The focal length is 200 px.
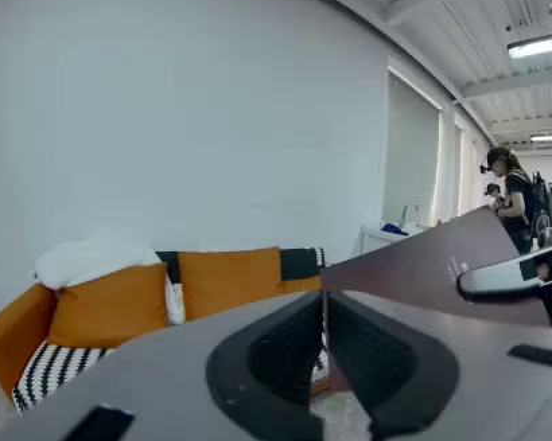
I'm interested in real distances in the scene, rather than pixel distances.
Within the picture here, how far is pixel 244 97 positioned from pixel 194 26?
1.873 feet

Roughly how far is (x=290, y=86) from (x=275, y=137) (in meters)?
0.387

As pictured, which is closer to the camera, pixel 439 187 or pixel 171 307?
pixel 171 307

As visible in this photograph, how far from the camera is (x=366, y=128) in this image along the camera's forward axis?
1.481 meters

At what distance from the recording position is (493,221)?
0.155 meters

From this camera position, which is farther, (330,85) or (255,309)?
(330,85)

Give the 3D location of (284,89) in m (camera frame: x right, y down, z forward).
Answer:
(0.030, -0.861, 1.180)

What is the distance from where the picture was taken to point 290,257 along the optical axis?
1279 mm

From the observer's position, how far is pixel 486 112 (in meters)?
2.237

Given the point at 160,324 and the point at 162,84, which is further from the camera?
the point at 162,84

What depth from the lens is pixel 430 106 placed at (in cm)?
213.0

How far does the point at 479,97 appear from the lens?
5.679 feet

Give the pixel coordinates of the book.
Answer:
(450, 261)

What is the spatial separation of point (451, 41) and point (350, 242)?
101.57 inches

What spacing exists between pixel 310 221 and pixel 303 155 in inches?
17.87

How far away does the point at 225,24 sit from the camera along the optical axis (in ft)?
3.153

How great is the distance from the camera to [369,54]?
1.392m

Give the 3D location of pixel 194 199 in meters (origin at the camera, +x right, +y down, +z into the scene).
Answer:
(-0.443, -0.106, 1.097)
